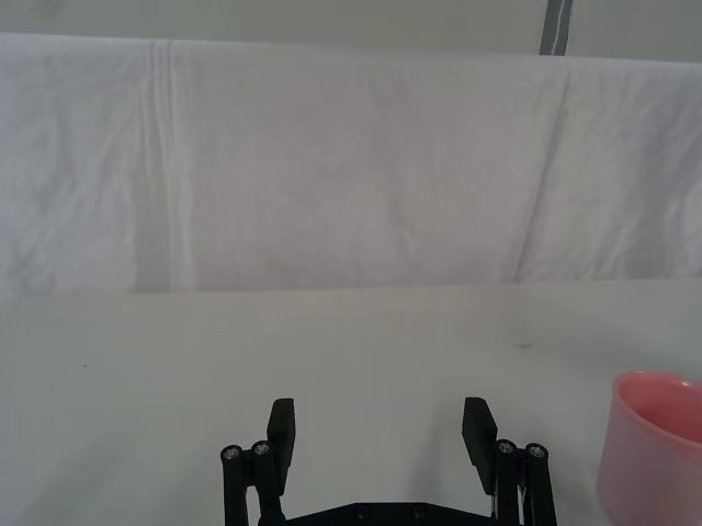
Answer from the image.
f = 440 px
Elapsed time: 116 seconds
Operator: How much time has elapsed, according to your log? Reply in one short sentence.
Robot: 116 seconds have elapsed.
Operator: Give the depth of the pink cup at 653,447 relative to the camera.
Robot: 241 mm
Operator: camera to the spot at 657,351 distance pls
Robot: 468 mm
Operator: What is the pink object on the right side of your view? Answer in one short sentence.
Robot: It is a cup.
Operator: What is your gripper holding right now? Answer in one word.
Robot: Nothing
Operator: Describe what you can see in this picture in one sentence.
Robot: An open black two-fingered gripper is over a plain white surface, with a pink cup at the right edge and a white cloth hanging across the back.
